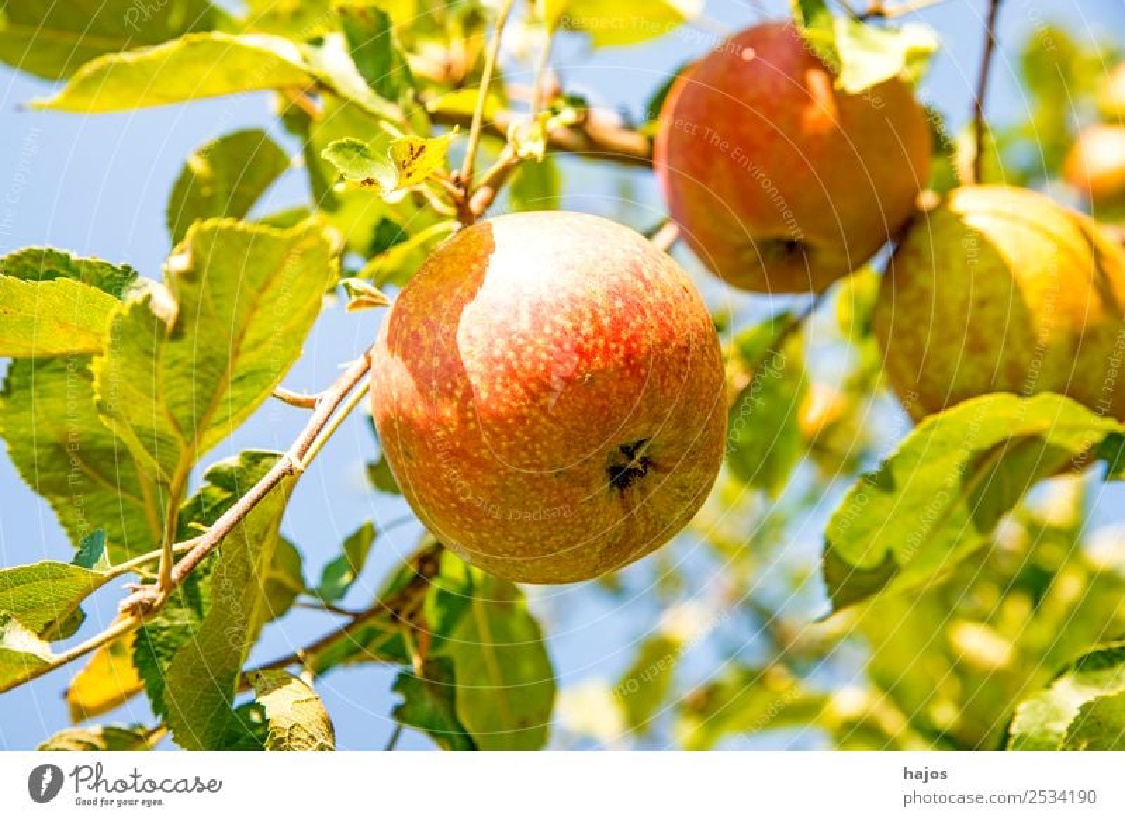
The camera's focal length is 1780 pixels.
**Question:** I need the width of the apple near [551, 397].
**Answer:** Around 71 millimeters

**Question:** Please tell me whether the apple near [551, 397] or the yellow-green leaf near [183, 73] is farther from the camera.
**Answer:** The yellow-green leaf

